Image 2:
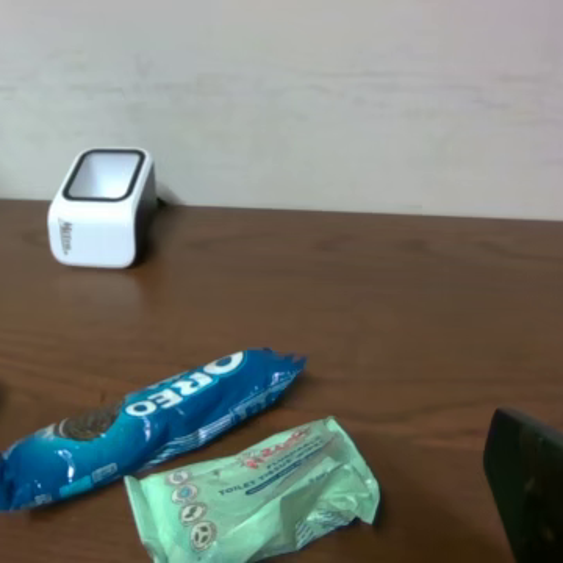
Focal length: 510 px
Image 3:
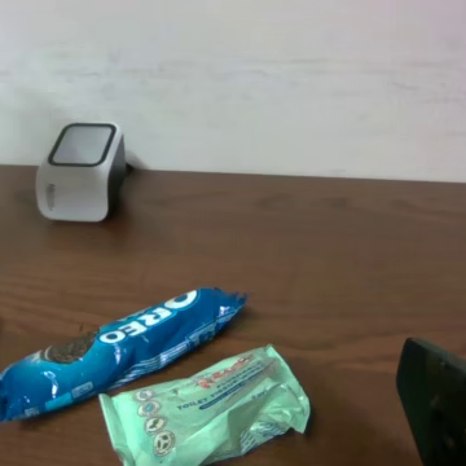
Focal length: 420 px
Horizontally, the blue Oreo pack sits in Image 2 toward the left.
